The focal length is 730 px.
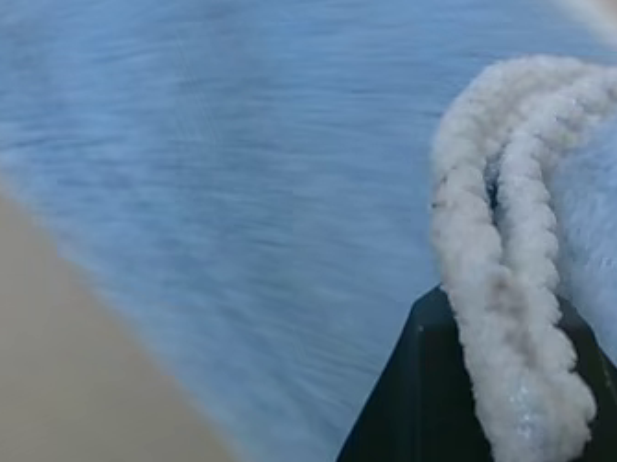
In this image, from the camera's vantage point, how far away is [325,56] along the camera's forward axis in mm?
124

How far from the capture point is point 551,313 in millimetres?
70

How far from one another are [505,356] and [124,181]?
0.07 m

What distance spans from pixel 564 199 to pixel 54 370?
0.08m

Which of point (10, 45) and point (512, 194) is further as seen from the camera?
point (10, 45)

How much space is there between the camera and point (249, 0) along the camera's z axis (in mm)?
128

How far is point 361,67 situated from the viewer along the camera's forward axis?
123 mm

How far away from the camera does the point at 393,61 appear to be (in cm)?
12.3

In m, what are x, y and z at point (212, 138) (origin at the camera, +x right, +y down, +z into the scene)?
(-0.015, -0.015, 0.118)

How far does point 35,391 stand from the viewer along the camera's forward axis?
0.373 feet

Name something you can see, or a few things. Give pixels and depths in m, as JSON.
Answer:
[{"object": "white stitched edging", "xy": [511, 247], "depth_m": 0.078}]

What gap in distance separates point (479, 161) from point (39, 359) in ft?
0.24

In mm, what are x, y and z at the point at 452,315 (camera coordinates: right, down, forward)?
(14, 8, 71)

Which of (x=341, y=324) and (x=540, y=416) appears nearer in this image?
(x=540, y=416)

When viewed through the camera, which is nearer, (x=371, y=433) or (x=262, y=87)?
(x=371, y=433)

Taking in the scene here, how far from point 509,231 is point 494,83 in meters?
0.04

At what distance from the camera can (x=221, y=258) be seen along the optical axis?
0.11 meters

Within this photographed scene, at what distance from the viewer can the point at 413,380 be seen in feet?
0.22
